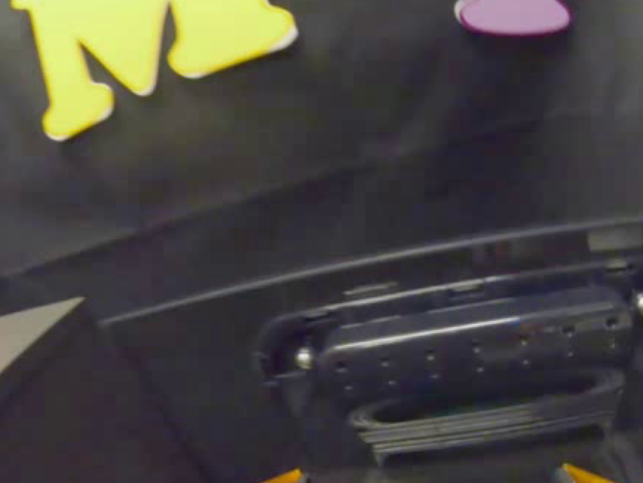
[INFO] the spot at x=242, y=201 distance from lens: 559 millimeters
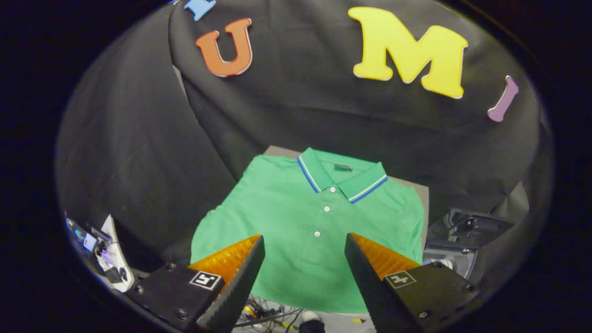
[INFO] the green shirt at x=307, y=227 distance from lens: 233 millimeters
